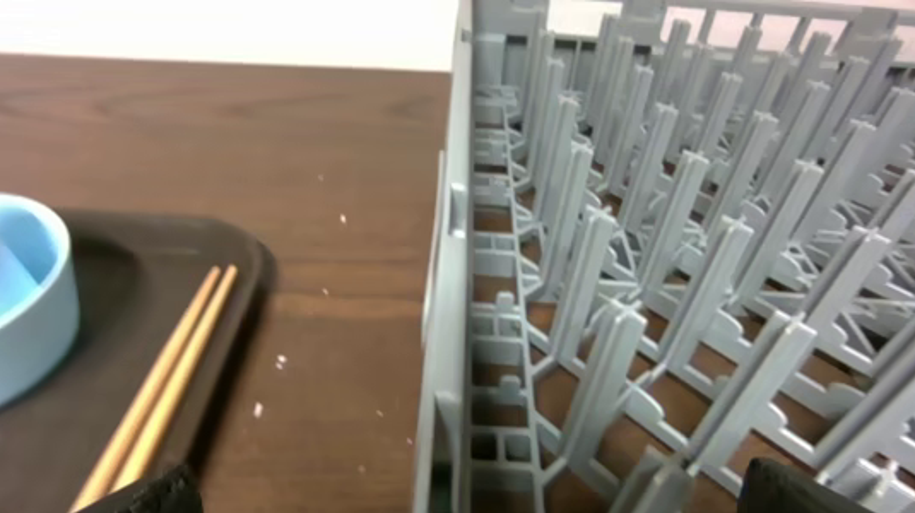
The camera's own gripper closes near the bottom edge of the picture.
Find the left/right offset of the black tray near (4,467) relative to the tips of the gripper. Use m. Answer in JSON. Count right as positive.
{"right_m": -0.178}

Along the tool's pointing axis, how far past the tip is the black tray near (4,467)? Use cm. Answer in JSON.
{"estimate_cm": 9.6}

